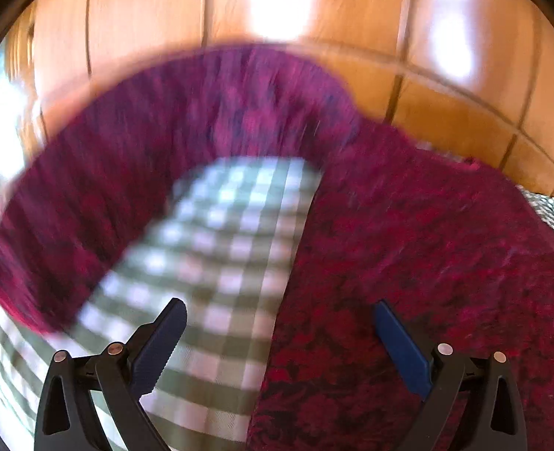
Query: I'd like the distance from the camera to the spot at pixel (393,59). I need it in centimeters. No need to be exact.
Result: 30 centimeters.
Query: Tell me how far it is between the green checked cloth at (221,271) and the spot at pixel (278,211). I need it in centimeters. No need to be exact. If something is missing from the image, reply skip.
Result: 7 centimeters.
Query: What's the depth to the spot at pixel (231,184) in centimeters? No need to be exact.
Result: 22 centimeters.
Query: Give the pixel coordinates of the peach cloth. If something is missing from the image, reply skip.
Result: skip
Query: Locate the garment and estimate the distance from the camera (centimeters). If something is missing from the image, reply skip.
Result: (409,249), 13 centimeters
